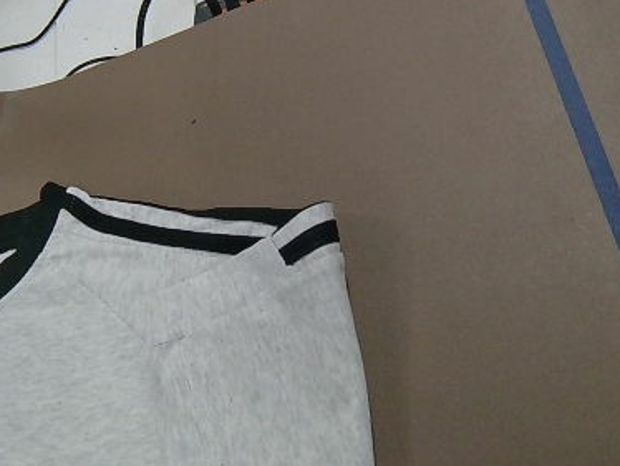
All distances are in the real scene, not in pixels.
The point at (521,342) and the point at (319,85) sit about 199 mm from each other.
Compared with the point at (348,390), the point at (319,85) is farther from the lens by 97 mm.
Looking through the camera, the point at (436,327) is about 386 mm away.
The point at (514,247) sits 391 mm from the camera.
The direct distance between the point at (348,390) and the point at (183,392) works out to 95 mm.
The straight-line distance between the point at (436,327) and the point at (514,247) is 56 mm.
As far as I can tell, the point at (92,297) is 457 mm from the camera.
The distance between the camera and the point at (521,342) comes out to 371 mm.
